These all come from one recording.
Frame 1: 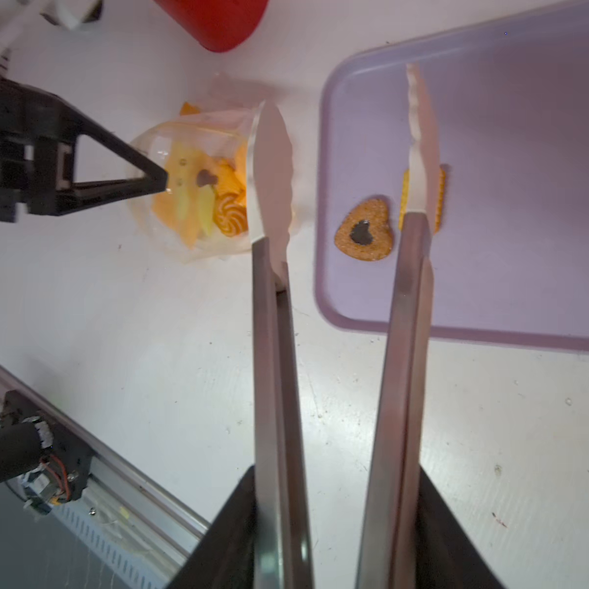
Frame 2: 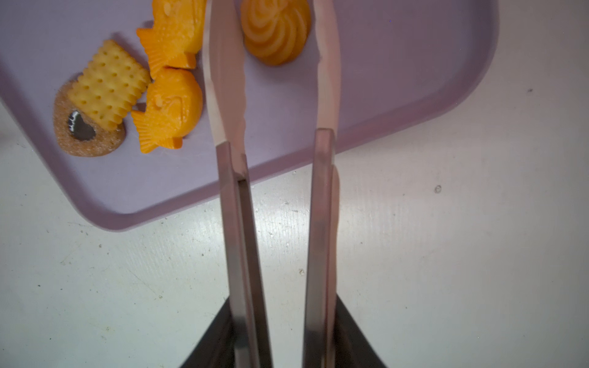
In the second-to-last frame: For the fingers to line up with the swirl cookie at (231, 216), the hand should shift 11.6 centimeters to the left.
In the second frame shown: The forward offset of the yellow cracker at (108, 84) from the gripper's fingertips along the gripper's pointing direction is 9.3 centimeters.
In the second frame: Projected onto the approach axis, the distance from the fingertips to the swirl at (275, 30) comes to 8.1 centimeters.
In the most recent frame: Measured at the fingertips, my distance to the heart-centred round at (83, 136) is 19.1 centimeters.
